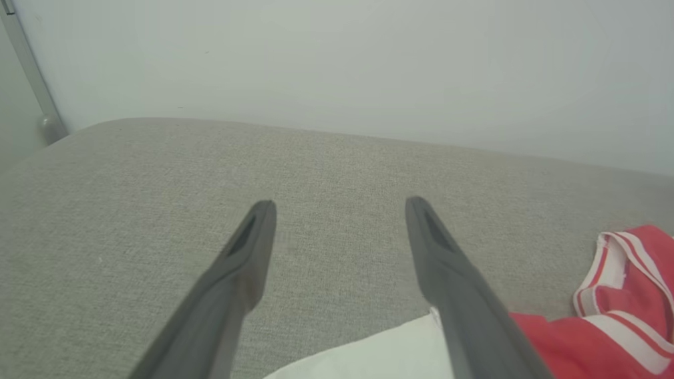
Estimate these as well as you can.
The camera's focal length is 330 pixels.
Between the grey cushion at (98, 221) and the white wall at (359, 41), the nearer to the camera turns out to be the grey cushion.
